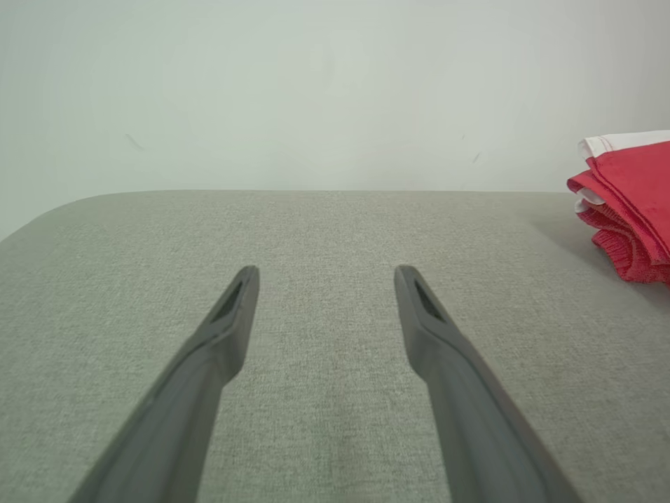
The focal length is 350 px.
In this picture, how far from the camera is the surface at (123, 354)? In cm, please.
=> Looks like 18.6 centimetres.
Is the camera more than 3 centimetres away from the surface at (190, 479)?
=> Yes.
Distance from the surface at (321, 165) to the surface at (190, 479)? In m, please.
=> Straight line: 0.508 metres.
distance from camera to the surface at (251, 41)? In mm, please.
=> Looks like 438 millimetres.
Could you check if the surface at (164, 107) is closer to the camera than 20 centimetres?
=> No.
